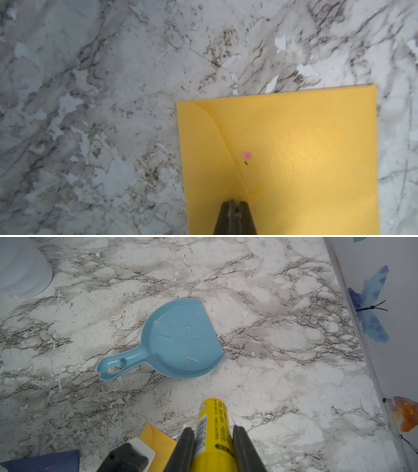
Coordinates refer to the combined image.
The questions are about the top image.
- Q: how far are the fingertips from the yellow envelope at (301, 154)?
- About 1.9 inches
